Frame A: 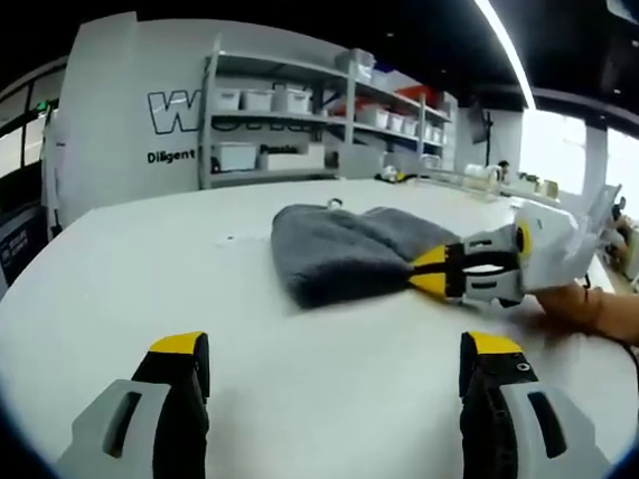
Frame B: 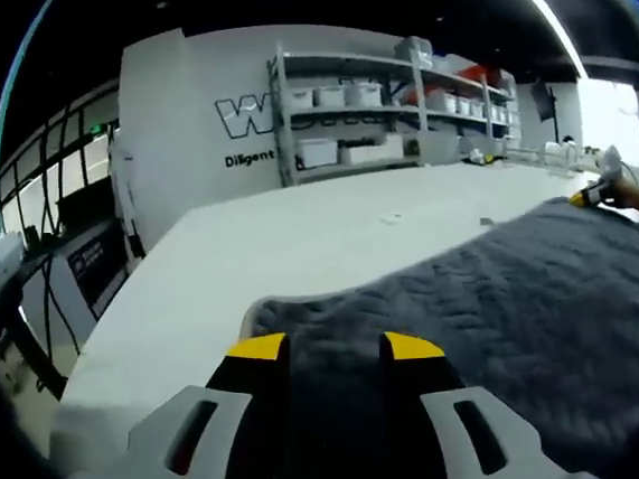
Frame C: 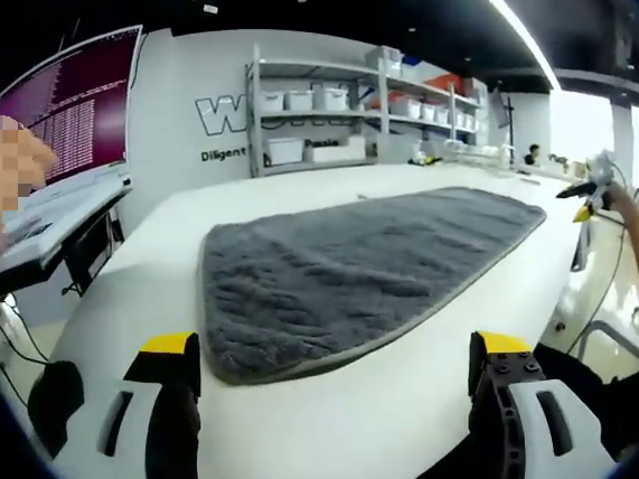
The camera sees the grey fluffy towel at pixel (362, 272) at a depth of 23.6 centimeters.
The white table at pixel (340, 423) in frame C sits 10.1 centimeters from the camera.
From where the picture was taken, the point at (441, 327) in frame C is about 16.1 centimeters away.
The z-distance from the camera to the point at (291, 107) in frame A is 203.2 centimeters.
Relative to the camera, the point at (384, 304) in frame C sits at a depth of 18.8 centimeters.
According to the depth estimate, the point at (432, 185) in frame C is 69.6 centimeters from the camera.
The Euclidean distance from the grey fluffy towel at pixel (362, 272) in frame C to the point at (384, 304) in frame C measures 5.3 centimeters.
